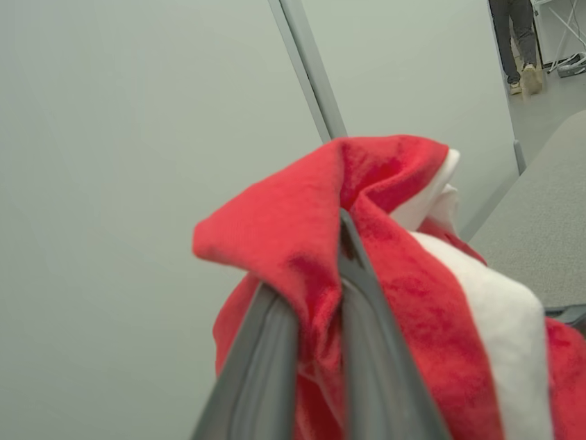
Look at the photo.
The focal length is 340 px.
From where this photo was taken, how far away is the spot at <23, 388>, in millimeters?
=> Its depth is about 431 mm.
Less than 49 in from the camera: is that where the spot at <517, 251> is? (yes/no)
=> Yes.
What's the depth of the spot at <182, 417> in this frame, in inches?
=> The spot at <182, 417> sits about 22.0 in away.
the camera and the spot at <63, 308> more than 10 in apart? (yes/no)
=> Yes.
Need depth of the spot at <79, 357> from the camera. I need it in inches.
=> 18.4 in from the camera.
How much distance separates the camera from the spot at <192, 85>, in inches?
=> Looks like 21.0 in.
